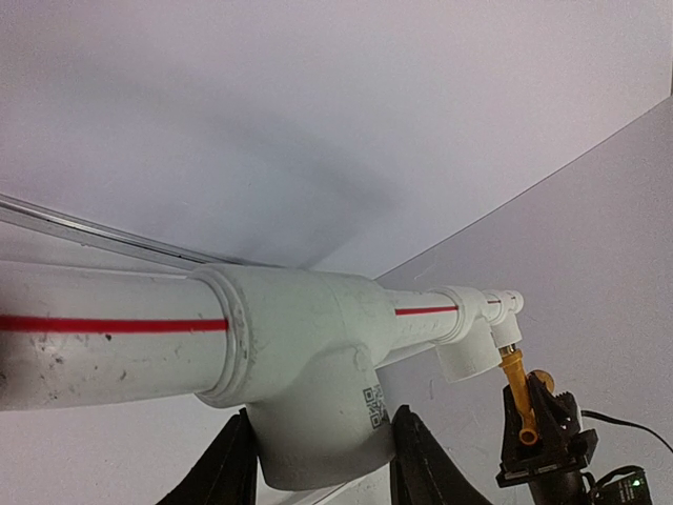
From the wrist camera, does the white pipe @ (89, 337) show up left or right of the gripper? left
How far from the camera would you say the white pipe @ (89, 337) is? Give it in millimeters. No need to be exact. 50
